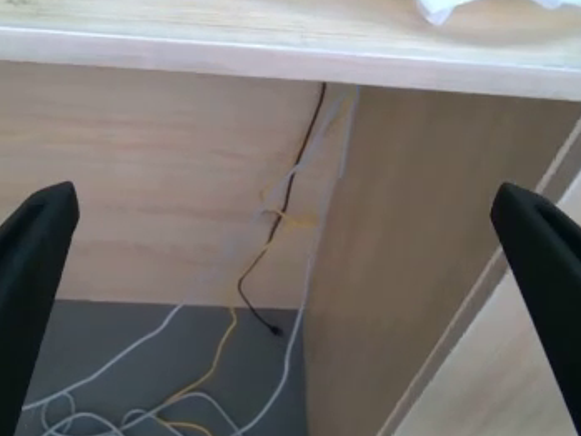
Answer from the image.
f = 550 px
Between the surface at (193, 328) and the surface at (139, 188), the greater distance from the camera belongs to the surface at (193, 328).
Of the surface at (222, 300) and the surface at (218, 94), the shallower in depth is the surface at (218, 94).
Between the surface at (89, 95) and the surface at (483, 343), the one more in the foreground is the surface at (483, 343).
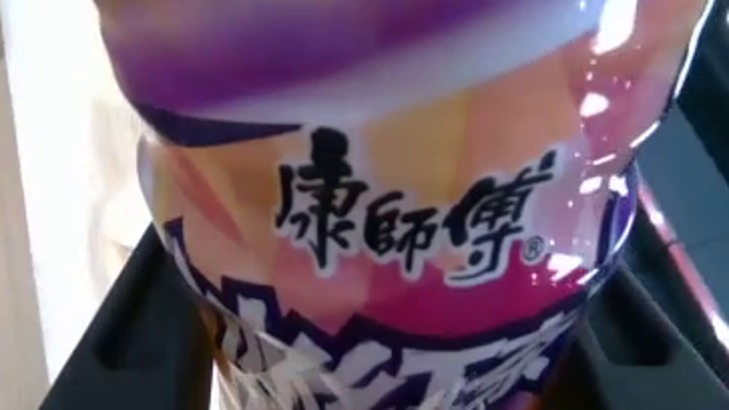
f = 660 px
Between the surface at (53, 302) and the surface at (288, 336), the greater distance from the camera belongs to the surface at (53, 302).
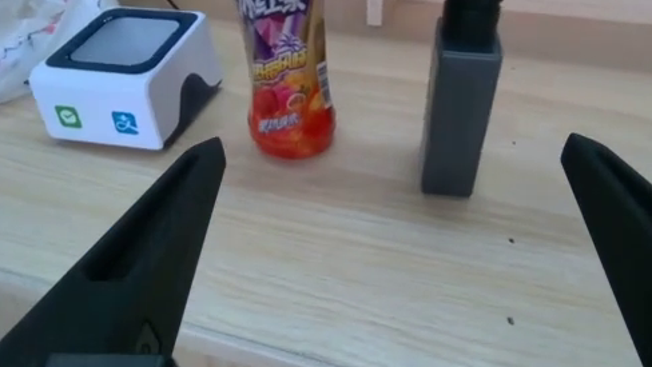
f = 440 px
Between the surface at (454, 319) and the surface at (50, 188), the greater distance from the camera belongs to the surface at (50, 188).
